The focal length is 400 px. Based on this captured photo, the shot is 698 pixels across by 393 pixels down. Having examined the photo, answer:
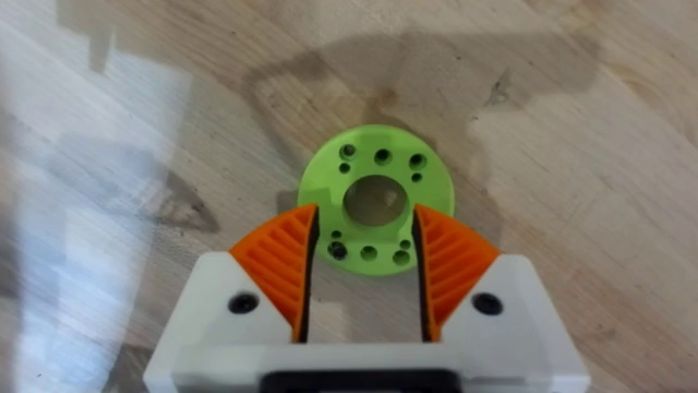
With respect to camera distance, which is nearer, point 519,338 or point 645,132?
point 519,338

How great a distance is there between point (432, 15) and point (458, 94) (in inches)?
1.75

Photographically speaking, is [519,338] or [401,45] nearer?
[519,338]

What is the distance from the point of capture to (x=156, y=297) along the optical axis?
267mm

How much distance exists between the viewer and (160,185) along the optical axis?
24.3 centimetres

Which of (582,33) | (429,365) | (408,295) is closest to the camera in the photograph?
(429,365)

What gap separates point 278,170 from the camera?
0.787ft

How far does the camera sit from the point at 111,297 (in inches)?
10.54

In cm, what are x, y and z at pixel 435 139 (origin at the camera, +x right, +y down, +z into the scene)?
(4.8, -3.0, 23.3)

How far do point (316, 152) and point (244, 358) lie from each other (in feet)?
0.501

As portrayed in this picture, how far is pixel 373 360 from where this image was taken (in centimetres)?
9.2

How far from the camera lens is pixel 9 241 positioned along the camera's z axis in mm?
256

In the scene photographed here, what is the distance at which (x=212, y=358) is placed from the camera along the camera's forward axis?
0.097 m

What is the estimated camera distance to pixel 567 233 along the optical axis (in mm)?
251

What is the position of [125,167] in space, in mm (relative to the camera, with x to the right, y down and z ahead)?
(-137, -14, 240)

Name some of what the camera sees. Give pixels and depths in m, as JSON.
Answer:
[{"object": "flat lime-green holed plastic disc", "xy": [436, 197], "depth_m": 0.229}]

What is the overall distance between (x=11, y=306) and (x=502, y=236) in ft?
1.085

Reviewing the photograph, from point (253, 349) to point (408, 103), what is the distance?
16.7cm
